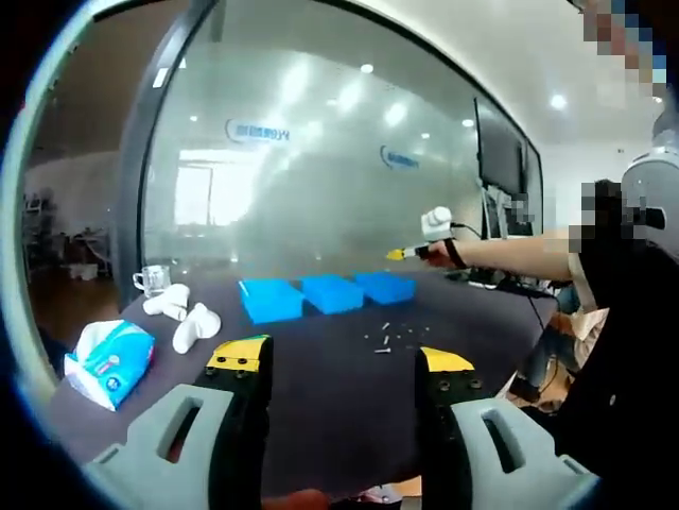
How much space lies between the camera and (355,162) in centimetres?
88.4

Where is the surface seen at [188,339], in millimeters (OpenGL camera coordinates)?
(-249, -144, -272)

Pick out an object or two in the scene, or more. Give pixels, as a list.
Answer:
- glass mug (152, 279)
- tissue pack (106, 364)

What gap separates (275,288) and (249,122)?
0.581 metres

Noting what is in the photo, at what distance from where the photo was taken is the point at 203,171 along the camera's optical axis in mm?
609

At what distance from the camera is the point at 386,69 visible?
906 mm

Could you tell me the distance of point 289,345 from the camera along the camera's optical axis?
1.161ft

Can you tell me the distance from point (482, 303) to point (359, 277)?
39.7 centimetres

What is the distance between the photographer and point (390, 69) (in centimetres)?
91.8

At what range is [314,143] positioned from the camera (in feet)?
2.587

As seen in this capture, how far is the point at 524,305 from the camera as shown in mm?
518

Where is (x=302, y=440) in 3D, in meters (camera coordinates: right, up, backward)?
(-0.041, -0.188, -0.158)

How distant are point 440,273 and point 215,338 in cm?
98.9

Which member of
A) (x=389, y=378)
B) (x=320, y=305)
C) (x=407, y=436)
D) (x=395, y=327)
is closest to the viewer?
(x=407, y=436)

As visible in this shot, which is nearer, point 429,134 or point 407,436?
point 407,436

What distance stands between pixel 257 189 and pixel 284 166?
131 mm

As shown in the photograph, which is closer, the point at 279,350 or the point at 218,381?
the point at 218,381

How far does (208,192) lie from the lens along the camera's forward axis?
0.630 metres
